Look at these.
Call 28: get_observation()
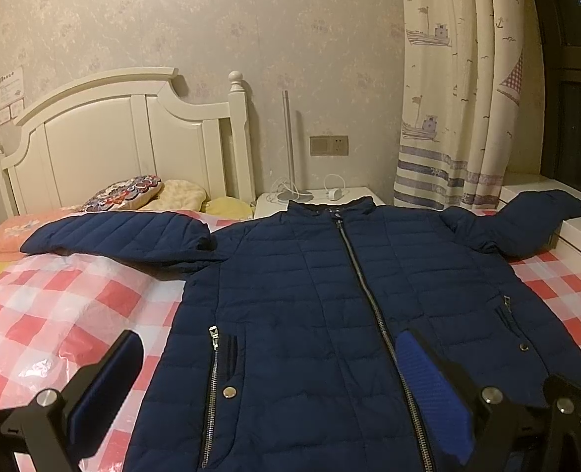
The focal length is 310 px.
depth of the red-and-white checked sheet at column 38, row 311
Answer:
around 32.5 centimeters
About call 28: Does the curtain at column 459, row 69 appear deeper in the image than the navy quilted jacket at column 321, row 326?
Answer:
yes
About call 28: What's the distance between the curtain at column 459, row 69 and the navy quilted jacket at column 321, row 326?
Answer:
around 93.8 centimeters
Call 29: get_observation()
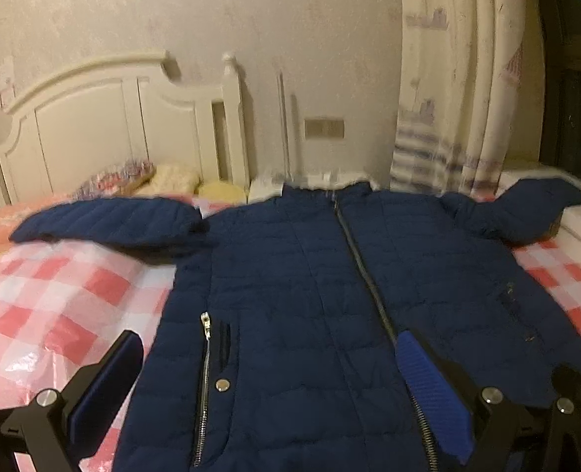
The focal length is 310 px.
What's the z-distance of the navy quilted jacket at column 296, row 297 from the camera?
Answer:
around 35.9 centimeters
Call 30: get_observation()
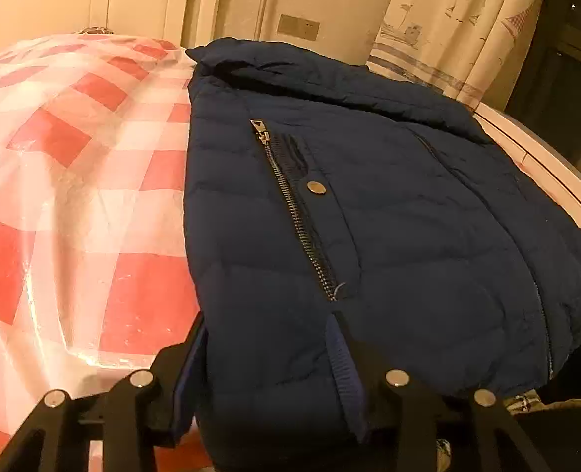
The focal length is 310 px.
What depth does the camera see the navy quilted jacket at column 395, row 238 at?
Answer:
around 19.0 centimeters
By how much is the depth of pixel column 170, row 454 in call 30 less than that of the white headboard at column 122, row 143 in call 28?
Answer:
119.4 centimeters
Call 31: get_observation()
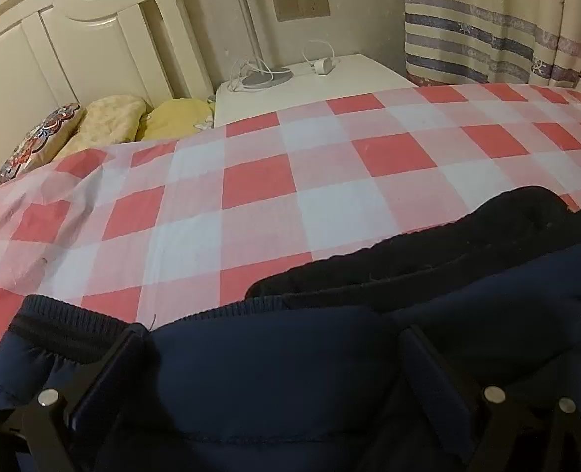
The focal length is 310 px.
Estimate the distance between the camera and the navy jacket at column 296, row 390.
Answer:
around 9.9 centimeters
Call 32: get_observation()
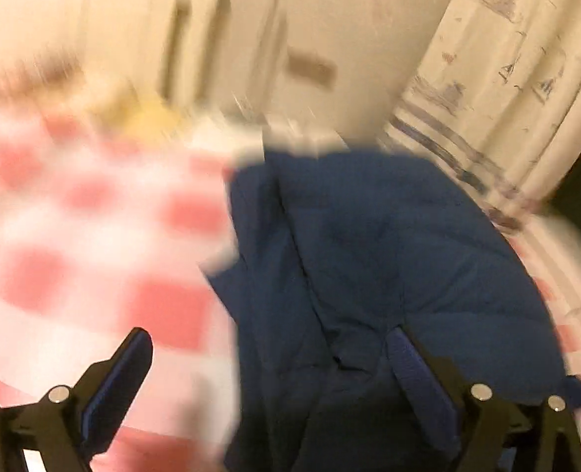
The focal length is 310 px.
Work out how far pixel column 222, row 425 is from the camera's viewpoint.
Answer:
around 13.8 centimeters
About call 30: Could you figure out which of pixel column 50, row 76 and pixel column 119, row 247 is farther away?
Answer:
pixel column 50, row 76
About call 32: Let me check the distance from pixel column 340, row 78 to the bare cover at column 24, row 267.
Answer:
around 109.4 centimeters
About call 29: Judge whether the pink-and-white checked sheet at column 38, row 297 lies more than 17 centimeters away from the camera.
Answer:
yes
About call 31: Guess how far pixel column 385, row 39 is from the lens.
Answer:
around 92.1 centimeters
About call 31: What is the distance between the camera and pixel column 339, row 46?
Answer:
around 92.7 centimeters
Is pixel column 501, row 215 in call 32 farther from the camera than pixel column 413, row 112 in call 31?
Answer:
yes
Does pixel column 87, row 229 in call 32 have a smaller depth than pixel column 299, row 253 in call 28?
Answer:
yes
